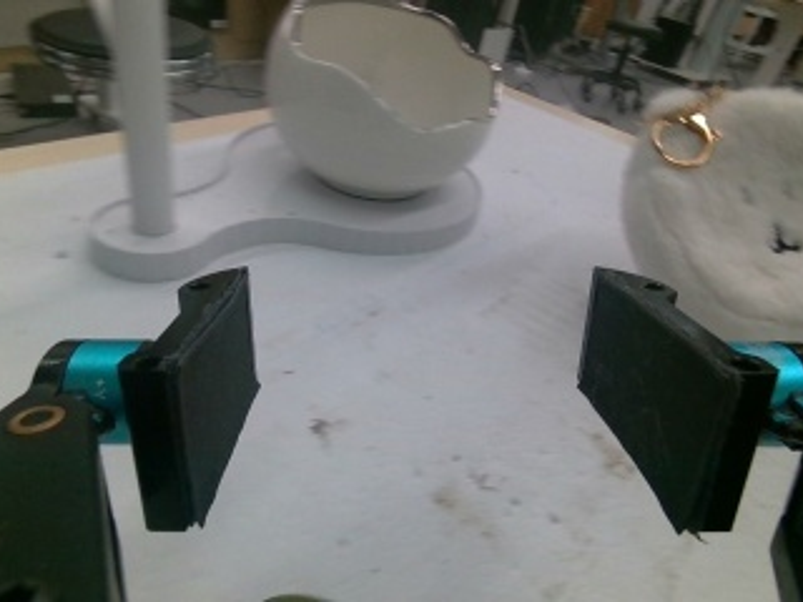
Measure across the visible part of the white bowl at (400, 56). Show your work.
Physical size ~ 12.9 cm
Opposite edges: (270, 92), (495, 110)
Size in pixels = sqrt((495 - 270)**2 + (110 - 92)**2) = 226 px
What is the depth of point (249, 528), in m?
0.17
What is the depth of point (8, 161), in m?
0.32
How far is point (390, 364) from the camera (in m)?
0.24
